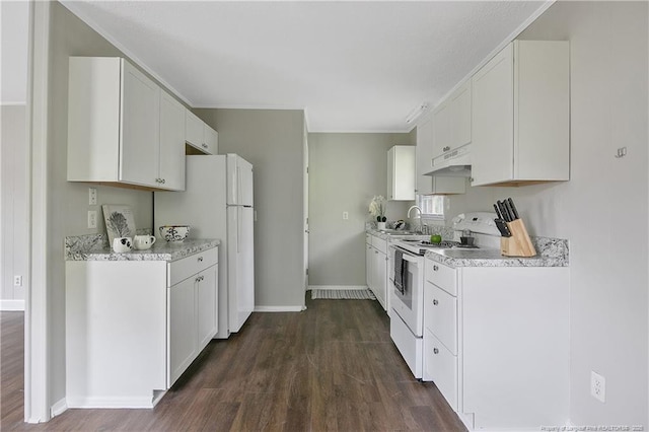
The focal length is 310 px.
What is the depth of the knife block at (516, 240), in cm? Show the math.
Endpoints: (520, 218), (520, 257)
Physical size ~ 22.1 cm
Size in the image = 257 - 218 = 39 px
Depth = focal length * physical size / size in the image = 310 * 22.1 / 39 = 175.7 cm
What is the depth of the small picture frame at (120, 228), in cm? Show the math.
Endpoints: (102, 205), (111, 246)
Physical size ~ 30.9 cm
Size in the image = sqrt((111 - 102)**2 + (246 - 205)**2) = 42 px
Depth = focal length * physical size / size in the image = 310 * 30.9 / 42 = 228.1 cm
